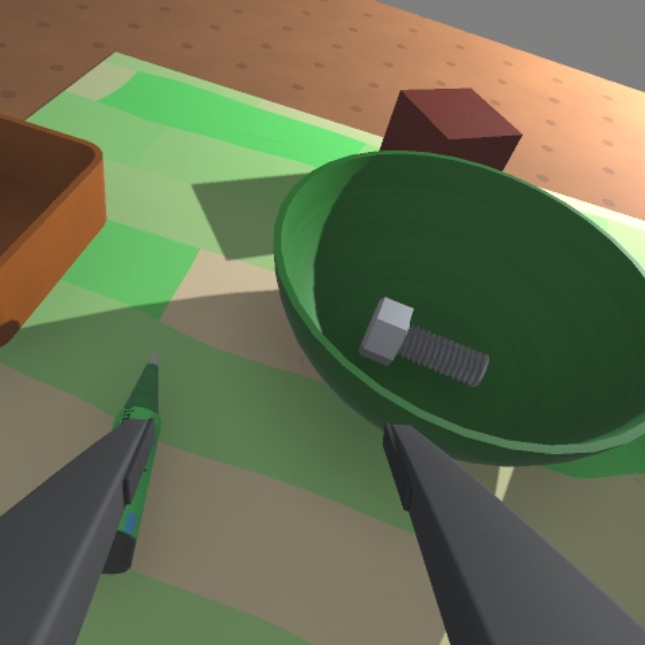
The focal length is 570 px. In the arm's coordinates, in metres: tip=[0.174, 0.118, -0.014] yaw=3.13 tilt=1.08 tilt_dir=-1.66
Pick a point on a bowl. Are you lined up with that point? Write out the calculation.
Bowl: pixel (480, 292)
Where the gripper would land if it went straight down: (229, 554)
Offset right in the image: about 0.118 m
Offset up in the image: about 0.135 m
Image right, in the arm's axes = (cos(yaw), sin(yaw)) = (cos(3.13), sin(3.13)) = (-1.000, 0.012)
Image up, in the arm's axes = (-sin(yaw), cos(yaw)) = (-0.012, -1.000)
Move = offset right * image right + offset up * image up = 0.118 * (-1.000, 0.012) + 0.135 * (-0.012, -1.000) = (-0.120, -0.134) m
Target = tip + move = (0.174, 0.118) + (-0.120, -0.134) = (0.054, -0.016) m
Length of the move = sqrt((-0.120)^2 + (-0.134)^2) = 0.180 m
Lined up (within 0.02 m)? 0.180 >= 0.02, so no
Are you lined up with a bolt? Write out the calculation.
Bolt: pixel (418, 344)
Where the gripper would land if it went straight down: (229, 554)
Offset right in the image: about 0.074 m
Offset up in the image: about 0.087 m
Image right, in the arm's axes = (cos(yaw), sin(yaw)) = (cos(3.13), sin(3.13)) = (-1.000, 0.012)
Image up, in the arm's axes = (-sin(yaw), cos(yaw)) = (-0.012, -1.000)
Move = offset right * image right + offset up * image up = 0.074 * (-1.000, 0.012) + 0.087 * (-0.012, -1.000) = (-0.075, -0.086) m
Target = tip + move = (0.174, 0.118) + (-0.075, -0.086) = (0.099, 0.032) m
Length of the move = sqrt((-0.075)^2 + (-0.086)^2) = 0.114 m
Lined up (within 0.02 m)? 0.114 >= 0.02, so no
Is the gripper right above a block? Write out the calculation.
Block: pixel (450, 126)
Where the gripper would land if it went straight down: (229, 554)
Offset right in the image: about 0.102 m
Offset up in the image: about 0.222 m
Image right, in the arm's axes = (cos(yaw), sin(yaw)) = (cos(3.13), sin(3.13)) = (-1.000, 0.012)
Image up, in the arm's axes = (-sin(yaw), cos(yaw)) = (-0.012, -1.000)
Move = offset right * image right + offset up * image up = 0.102 * (-1.000, 0.012) + 0.222 * (-0.012, -1.000) = (-0.105, -0.221) m
Target = tip + move = (0.174, 0.118) + (-0.105, -0.221) = (0.069, -0.103) m
Length of the move = sqrt((-0.105)^2 + (-0.221)^2) = 0.245 m
Lined up (within 0.02 m)? 0.245 >= 0.02, so no
